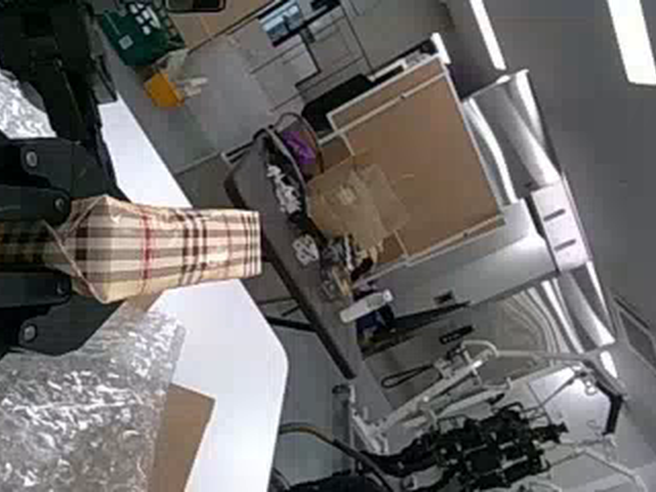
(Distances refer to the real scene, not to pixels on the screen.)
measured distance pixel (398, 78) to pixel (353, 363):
2.3 meters
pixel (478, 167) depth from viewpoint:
3.4 meters
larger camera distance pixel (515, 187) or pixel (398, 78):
pixel (515, 187)
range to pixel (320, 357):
3.5 meters
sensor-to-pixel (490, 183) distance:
3.5 meters
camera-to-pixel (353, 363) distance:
1.5 meters
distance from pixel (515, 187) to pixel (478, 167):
0.7 meters
